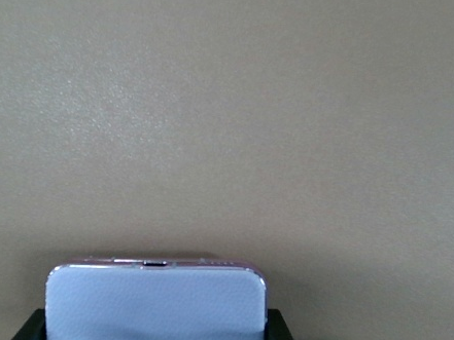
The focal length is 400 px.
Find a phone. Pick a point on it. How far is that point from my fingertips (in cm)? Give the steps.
Where the fingertips would meet: at (157, 323), depth ≈ 16.4 cm
Phone: at (152, 337), depth ≈ 12.7 cm
Ahead = object depth - fingertip depth = 12.7 - 16.4 = -3.7 cm
Right of the fingertips ≈ 0.1 cm
Down from the fingertips ≈ -1.0 cm
Distance = sqrt(ahead^2 + right^2 + down^2) = sqrt((-3.7)^2 + 0.1^2 + (-1.0)^2) = 3.8 cm
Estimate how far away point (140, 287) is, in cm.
12.8
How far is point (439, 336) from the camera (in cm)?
15.7
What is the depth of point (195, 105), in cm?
15.6
